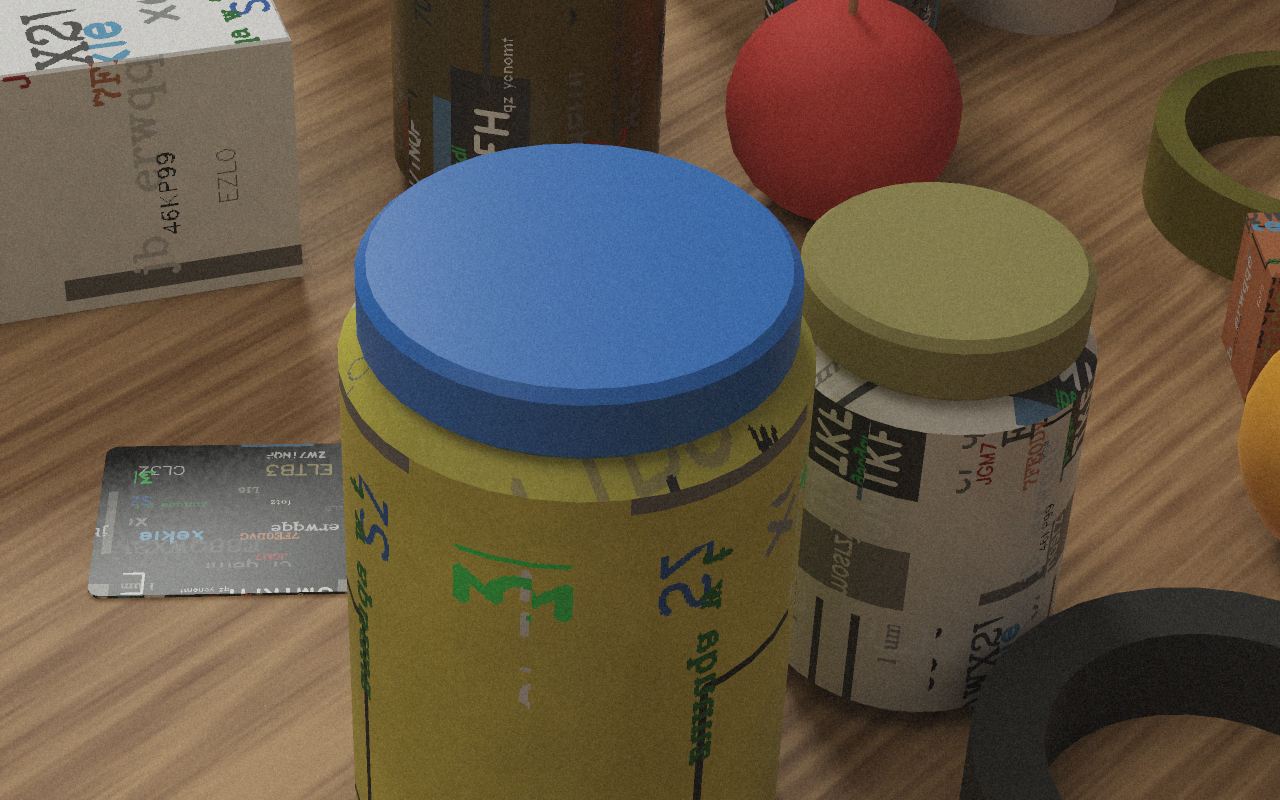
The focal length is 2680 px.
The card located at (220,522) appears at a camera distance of 24.7 inches.
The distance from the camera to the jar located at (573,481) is 17.9 inches.
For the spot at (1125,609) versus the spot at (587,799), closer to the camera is the spot at (587,799).
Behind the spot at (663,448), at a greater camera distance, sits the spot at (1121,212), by 11.5 inches.
